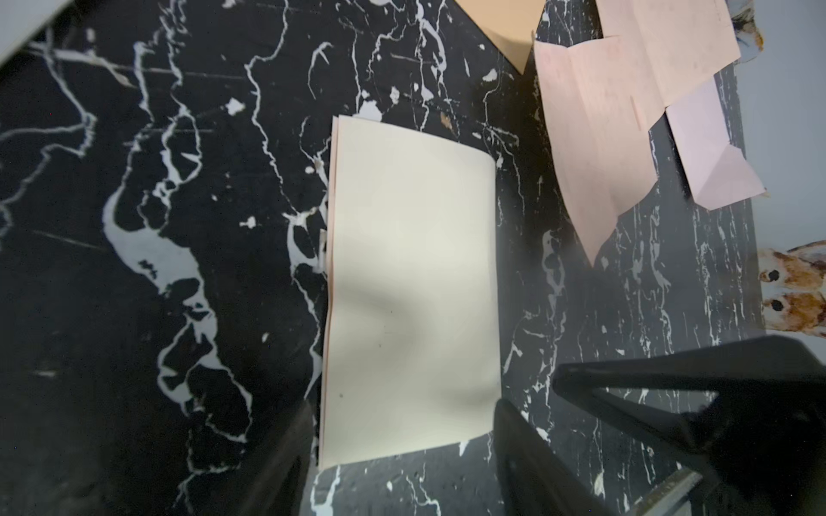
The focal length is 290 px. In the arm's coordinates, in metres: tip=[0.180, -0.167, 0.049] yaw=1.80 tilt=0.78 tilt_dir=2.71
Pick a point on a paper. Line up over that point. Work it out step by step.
Paper: at (411, 391)
Spot straight below the gripper: (360, 384)
Offset right in the picture ≈ 0.025 m
Offset up in the picture ≈ -0.007 m
Picture right, in the arm's axes = (cos(yaw), sin(yaw)) = (cos(1.80), sin(1.80)) = (-0.227, 0.974)
Picture up, in the arm's axes = (-sin(yaw), cos(yaw)) = (-0.974, -0.227)
Move = offset right × picture right + offset up × picture up = 0.025 × (-0.227, 0.974) + (-0.007) × (-0.974, -0.227) = (0.001, 0.026) m
Goal = tip + move = (0.180, -0.167) + (0.001, 0.026) = (0.181, -0.141) m
Length of the move = √(0.001² + 0.026²) = 0.026 m
Lined up to begin with (within 0.02 m)? 0.026 ≥ 0.02, so no
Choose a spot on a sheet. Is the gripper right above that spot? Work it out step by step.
Sheet: at (600, 149)
Spot straight below the gripper: (360, 384)
Offset right in the picture ≈ 0.214 m
Offset up in the picture ≈ 0.149 m
Picture right, in the arm's axes = (cos(yaw), sin(yaw)) = (cos(1.80), sin(1.80)) = (-0.227, 0.974)
Picture up, in the arm's axes = (-sin(yaw), cos(yaw)) = (-0.974, -0.227)
Move = offset right × picture right + offset up × picture up = 0.214 × (-0.227, 0.974) + 0.149 × (-0.974, -0.227) = (-0.194, 0.175) m
Goal = tip + move = (0.180, -0.167) + (-0.194, 0.175) = (-0.014, 0.008) m
Length of the move = √((-0.194)² + 0.175²) = 0.261 m
Lined up (within 0.02 m)? 0.261 ≥ 0.02, so no
